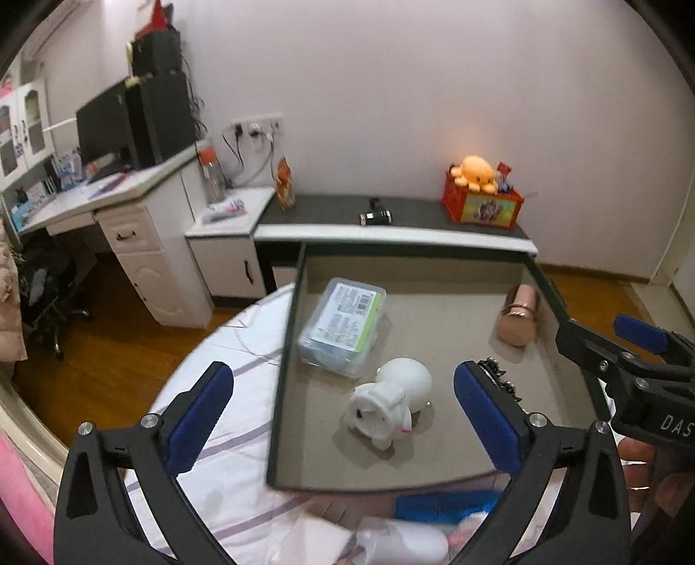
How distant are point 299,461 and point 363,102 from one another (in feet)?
3.834

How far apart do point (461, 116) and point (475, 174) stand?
0.294m

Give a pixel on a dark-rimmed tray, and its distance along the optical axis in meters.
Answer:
[288,358], 0.198 meters

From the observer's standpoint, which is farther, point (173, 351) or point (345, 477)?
point (173, 351)

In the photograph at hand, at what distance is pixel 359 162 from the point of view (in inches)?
43.54

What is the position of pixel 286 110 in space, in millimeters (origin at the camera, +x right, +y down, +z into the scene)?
(-234, -749, 945)

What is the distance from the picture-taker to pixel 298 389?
0.216m

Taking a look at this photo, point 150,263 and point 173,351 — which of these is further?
point 173,351

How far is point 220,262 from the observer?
1.038m

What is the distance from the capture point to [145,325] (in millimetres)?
1144

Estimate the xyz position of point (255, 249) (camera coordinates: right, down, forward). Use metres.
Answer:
(-0.329, -0.144, 0.993)

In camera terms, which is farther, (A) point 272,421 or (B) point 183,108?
(B) point 183,108

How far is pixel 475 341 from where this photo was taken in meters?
0.254

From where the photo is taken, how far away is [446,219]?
1.060m

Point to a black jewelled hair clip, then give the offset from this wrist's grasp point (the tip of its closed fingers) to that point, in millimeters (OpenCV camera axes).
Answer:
[494,369], offset (144, 43, 83)

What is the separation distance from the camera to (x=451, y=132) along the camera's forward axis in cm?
96.9

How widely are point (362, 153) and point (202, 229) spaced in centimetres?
74.8

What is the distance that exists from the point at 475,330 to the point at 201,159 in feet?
3.903

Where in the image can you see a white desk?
[107,201]

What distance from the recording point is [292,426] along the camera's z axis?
18.7 centimetres

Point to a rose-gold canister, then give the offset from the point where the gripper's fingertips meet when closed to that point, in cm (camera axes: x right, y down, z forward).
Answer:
[519, 315], offset (17.9, -0.5, 9.4)

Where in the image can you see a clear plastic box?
[343,330]
